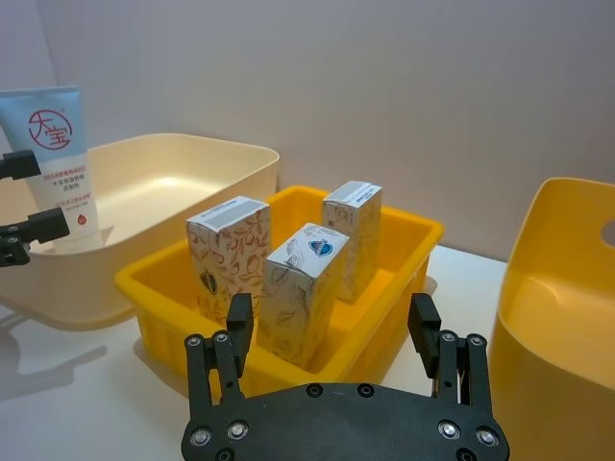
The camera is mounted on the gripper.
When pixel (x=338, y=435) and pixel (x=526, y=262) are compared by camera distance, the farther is pixel (x=526, y=262).
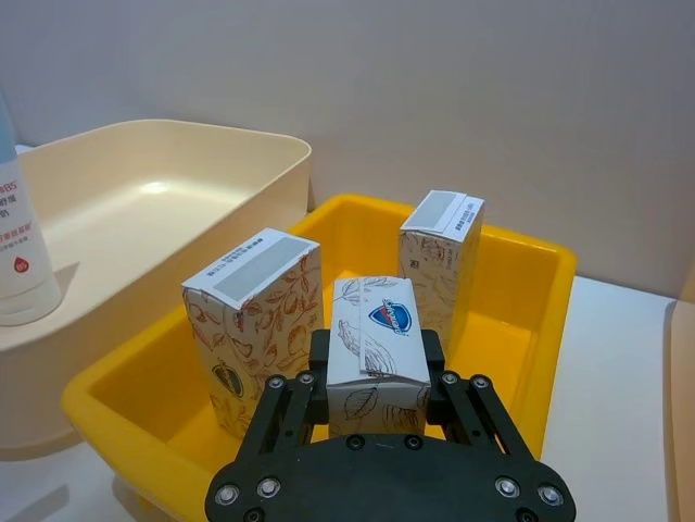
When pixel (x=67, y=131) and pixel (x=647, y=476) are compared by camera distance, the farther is pixel (x=67, y=131).
